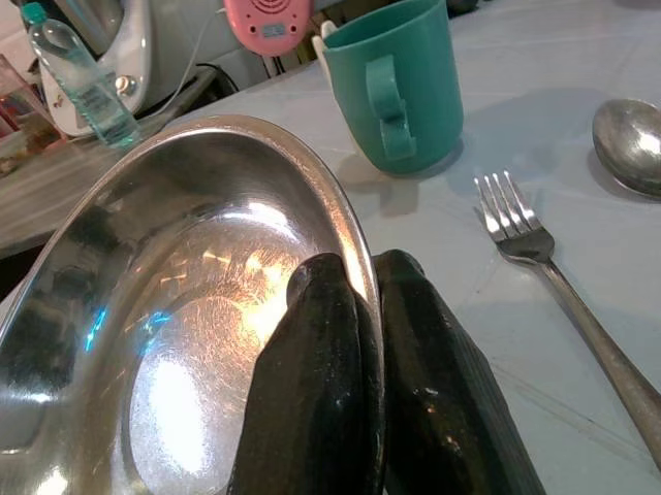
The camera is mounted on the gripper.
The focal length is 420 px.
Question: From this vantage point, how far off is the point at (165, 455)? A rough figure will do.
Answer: 0.14 m

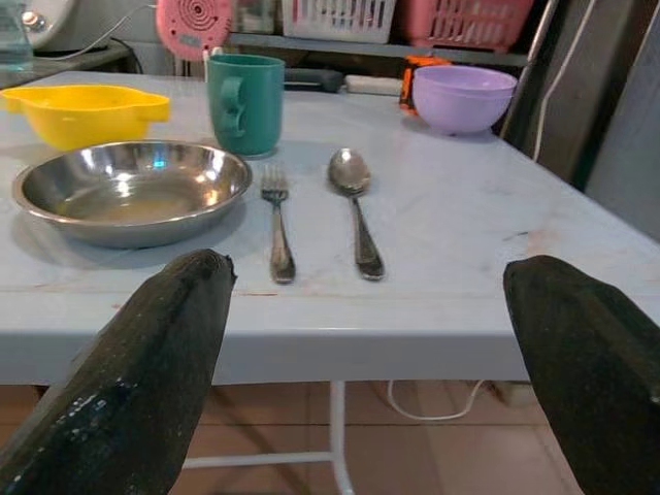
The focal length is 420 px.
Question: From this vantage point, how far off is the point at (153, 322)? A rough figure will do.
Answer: 0.07 m

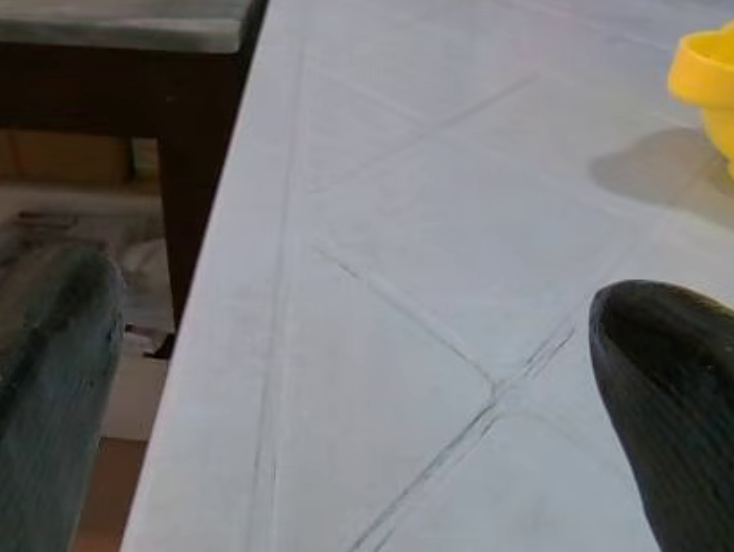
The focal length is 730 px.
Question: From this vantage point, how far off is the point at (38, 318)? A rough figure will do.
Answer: 0.08 m

